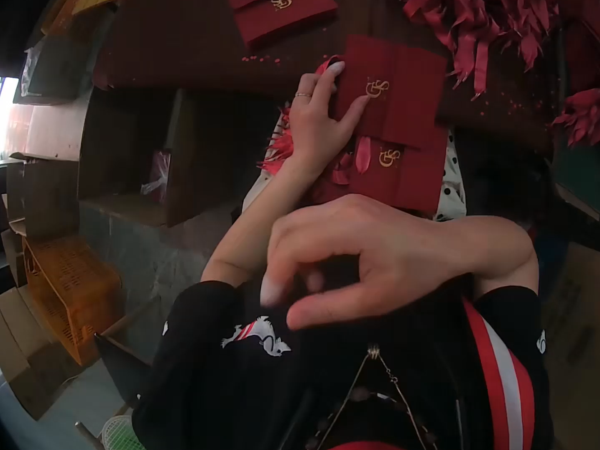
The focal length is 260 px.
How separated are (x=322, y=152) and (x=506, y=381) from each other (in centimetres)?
33.0

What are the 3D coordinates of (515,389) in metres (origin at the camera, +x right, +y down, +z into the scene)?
(0.164, 0.137, 0.117)

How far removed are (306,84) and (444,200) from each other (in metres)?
0.275

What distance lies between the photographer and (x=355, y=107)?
0.303 meters

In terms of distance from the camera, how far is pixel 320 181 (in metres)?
0.367

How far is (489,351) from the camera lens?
15.6cm

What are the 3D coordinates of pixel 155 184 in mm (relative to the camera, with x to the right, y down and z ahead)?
(-392, -103, 603)

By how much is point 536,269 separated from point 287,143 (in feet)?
1.366

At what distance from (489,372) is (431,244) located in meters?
0.132

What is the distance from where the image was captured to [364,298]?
142 mm

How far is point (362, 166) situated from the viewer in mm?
346

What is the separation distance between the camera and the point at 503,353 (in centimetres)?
14.7

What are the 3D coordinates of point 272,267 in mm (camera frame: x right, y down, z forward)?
(-17, 26, 156)

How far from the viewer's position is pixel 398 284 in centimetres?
13.9

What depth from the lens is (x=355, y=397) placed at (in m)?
0.153

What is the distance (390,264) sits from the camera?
138mm

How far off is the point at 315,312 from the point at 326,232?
0.049m

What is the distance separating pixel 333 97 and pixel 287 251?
0.258m
